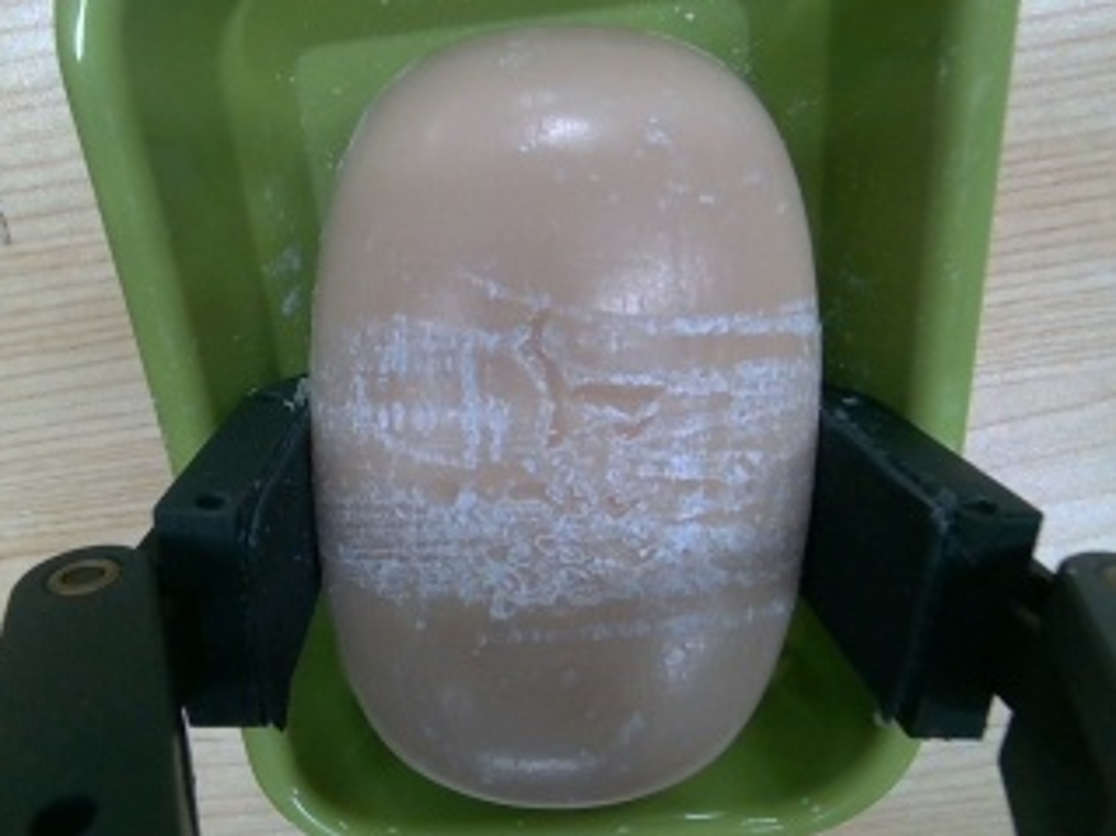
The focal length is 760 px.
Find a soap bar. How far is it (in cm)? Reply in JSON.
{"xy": [564, 327], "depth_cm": 6.9}
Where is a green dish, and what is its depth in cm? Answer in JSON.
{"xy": [222, 85], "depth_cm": 10.2}
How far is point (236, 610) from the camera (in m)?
0.07
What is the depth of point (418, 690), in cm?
8.2
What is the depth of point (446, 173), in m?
0.07
